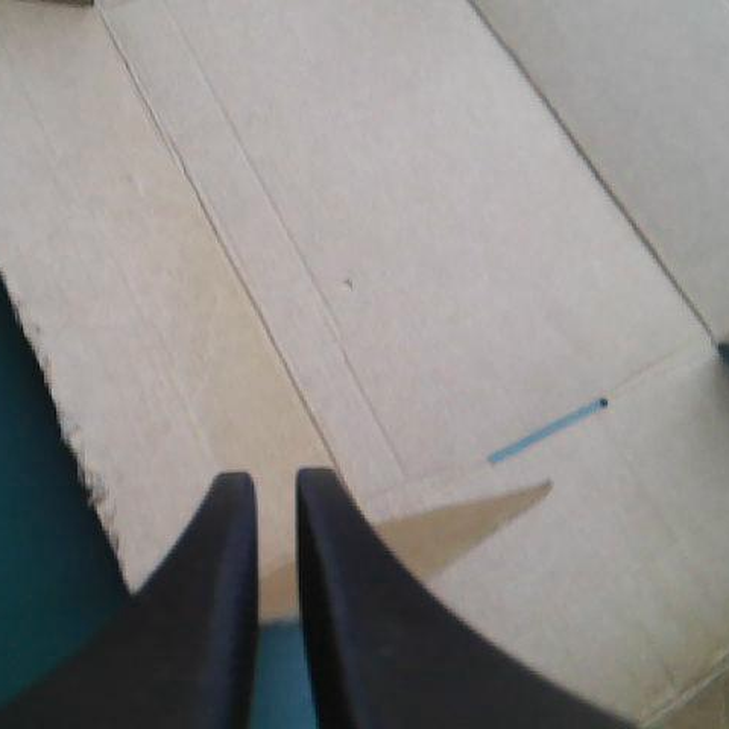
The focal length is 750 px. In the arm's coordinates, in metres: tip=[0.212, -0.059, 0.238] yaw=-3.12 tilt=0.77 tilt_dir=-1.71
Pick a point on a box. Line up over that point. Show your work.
Box: at (397, 230)
Spot straight below the gripper: (206, 589)
Error right in the picture ~ 0.083 m
Error up in the picture ~ 0.150 m
Picture right, in the arm's axes = (cos(yaw), sin(yaw)) = (cos(-3.12), sin(-3.12)) = (-1.000, -0.022)
Picture up, in the arm's axes = (-sin(yaw), cos(yaw)) = (0.022, -1.000)
Move = error right * picture right + error up * picture up = 0.083 * (-1.000, -0.022) + 0.150 * (0.022, -1.000) = (-0.080, -0.152) m
Target = tip + move = (0.212, -0.059) + (-0.080, -0.152) = (0.132, -0.211) m
Distance to move = sqrt((-0.080)**2 + (-0.152)**2) = 0.172 m
Already lined up (within 0.02 m)? 0.172 >= 0.02, so no
